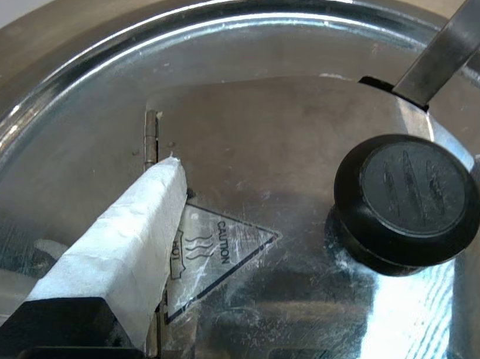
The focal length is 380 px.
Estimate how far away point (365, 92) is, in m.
0.156
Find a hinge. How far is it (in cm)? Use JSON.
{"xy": [151, 134], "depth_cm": 14.4}
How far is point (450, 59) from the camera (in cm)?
14.6
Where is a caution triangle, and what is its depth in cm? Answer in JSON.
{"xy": [220, 248], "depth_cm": 12.5}
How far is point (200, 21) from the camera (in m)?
0.173
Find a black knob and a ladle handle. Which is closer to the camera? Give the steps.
Black knob: at (407, 204), depth ≈ 10.7 cm
Ladle handle: at (460, 33), depth ≈ 14.0 cm
Comparison: 10.7 < 14.0
Answer: black knob
